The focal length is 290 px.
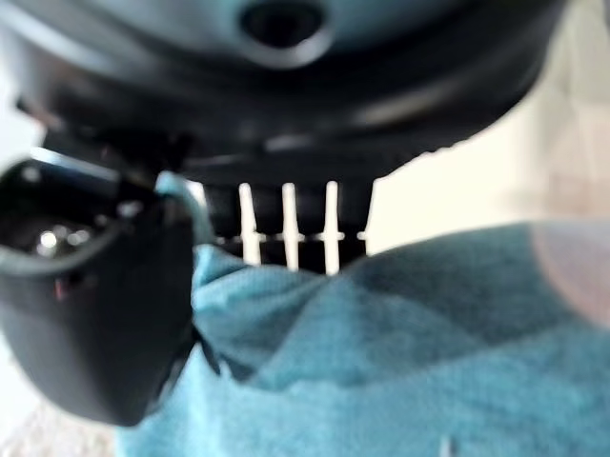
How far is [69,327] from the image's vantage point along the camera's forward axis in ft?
0.19

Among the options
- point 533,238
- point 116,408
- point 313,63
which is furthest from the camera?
point 533,238

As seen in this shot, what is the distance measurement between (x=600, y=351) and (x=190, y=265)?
0.12m

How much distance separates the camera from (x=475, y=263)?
0.12 metres

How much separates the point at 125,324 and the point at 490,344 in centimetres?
11.1

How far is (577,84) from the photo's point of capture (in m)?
0.43

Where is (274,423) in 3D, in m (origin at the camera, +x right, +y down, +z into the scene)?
(-0.009, 0.059, 0.091)

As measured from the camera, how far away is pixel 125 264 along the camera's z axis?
6.2 cm

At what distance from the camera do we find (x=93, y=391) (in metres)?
0.07

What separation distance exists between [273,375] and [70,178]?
0.08 m

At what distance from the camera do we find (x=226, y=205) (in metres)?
0.12

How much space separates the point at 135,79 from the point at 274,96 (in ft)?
0.07

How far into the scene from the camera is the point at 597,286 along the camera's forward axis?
97 millimetres

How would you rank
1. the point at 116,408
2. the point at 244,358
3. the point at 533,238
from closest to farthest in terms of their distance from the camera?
the point at 116,408, the point at 244,358, the point at 533,238

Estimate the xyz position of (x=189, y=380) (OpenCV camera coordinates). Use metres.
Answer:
(-0.038, 0.047, 0.095)

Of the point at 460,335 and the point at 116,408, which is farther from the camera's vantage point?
the point at 460,335

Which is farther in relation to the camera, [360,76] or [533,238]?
[533,238]

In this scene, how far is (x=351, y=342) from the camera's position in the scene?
10.2cm

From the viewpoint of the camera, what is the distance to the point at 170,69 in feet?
0.15

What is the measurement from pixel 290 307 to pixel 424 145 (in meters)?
0.07

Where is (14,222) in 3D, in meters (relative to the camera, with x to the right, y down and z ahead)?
(-0.061, -0.003, 0.060)

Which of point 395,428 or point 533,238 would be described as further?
point 533,238
